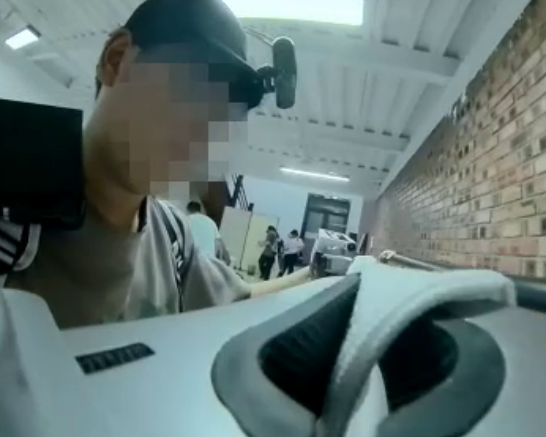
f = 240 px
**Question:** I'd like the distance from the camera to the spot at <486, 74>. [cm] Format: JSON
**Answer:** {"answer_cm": 63}

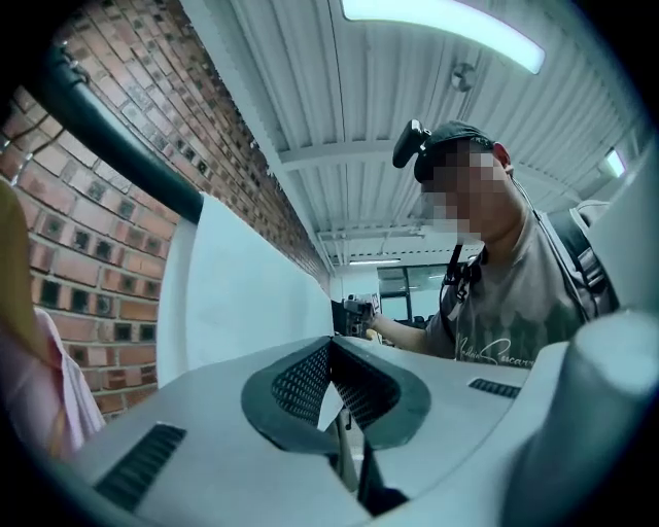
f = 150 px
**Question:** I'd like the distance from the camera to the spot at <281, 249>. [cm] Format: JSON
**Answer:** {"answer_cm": 125}

